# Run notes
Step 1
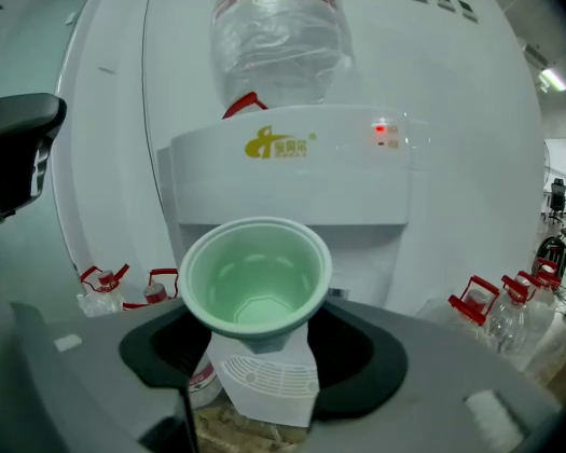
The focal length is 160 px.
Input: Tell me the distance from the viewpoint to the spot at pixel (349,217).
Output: About 14.0 centimeters
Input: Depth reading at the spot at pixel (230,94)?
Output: About 18.9 centimeters
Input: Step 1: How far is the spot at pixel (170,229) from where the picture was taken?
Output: About 18.1 centimeters
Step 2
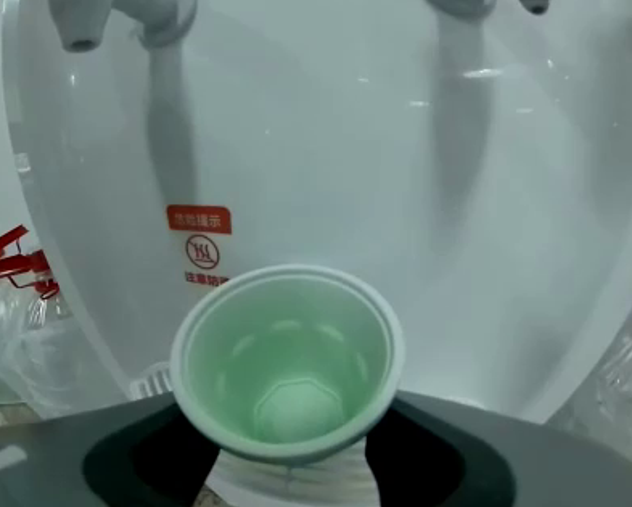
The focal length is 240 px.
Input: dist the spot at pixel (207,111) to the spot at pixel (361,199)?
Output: About 6.9 centimeters
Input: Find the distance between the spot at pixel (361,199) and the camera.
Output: About 9.0 centimeters
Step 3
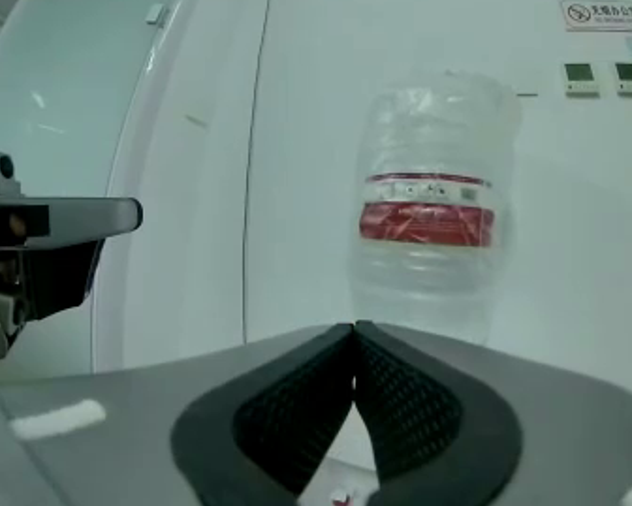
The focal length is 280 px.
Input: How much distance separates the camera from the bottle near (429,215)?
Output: About 37.9 centimeters
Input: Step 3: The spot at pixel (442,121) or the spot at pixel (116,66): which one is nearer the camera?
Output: The spot at pixel (442,121)
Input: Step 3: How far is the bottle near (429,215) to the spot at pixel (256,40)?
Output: About 98.4 centimeters
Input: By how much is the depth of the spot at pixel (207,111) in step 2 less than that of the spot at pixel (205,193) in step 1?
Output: 7.0 centimeters
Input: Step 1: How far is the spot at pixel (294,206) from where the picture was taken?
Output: About 14.4 centimeters
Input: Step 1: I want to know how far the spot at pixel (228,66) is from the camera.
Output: About 15.6 centimeters
